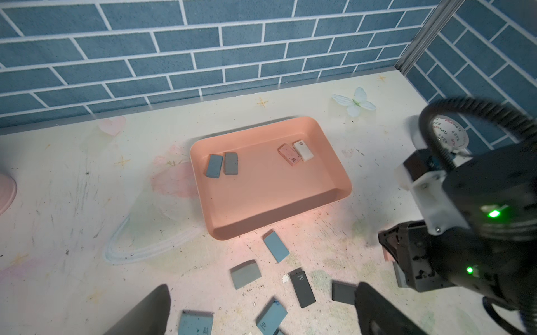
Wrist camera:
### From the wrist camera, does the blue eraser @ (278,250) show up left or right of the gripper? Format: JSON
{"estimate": "right"}

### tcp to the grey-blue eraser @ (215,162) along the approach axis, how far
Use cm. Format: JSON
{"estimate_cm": 28.8}

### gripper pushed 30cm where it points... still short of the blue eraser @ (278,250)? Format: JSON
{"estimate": false}

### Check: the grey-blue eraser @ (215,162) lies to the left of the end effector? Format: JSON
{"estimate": true}

